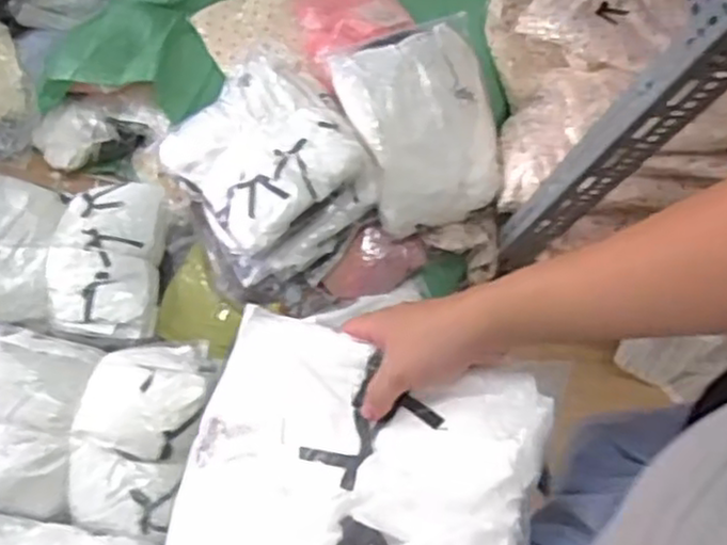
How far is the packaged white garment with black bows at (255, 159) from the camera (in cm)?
122.7
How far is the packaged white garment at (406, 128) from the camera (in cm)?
123.7
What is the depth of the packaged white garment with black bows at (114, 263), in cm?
122.5
